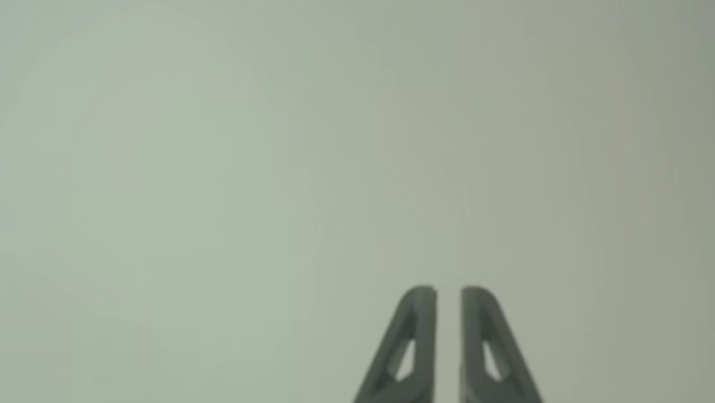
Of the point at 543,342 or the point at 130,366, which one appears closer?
the point at 543,342

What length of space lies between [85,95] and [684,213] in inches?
29.29

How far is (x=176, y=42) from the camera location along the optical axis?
2.397ft

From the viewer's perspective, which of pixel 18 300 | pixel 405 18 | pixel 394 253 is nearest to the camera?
pixel 405 18

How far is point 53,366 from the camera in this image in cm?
92.6

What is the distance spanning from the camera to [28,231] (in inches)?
33.32

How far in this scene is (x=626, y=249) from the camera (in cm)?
72.4

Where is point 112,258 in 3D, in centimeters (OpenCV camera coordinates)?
(-32.6, 7.9, 84.3)

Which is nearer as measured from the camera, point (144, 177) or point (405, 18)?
point (405, 18)

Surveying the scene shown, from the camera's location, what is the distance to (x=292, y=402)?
0.89 meters

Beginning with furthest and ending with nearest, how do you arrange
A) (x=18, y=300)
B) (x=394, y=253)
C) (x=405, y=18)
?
(x=18, y=300) → (x=394, y=253) → (x=405, y=18)

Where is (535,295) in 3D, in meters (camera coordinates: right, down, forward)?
(0.239, 0.126, 0.766)

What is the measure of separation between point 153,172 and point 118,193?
5.7cm

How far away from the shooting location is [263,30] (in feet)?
2.33

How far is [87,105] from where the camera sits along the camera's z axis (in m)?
0.77

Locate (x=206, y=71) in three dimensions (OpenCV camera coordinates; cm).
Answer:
(-17.2, -14.7, 73.7)

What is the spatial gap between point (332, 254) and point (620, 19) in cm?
45.0

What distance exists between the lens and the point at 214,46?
0.73m

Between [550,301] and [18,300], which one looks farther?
[18,300]

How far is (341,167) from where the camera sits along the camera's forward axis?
0.75 meters

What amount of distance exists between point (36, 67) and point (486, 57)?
0.52 meters

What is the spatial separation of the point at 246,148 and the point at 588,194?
426 mm

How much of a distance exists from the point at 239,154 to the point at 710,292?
64.2cm
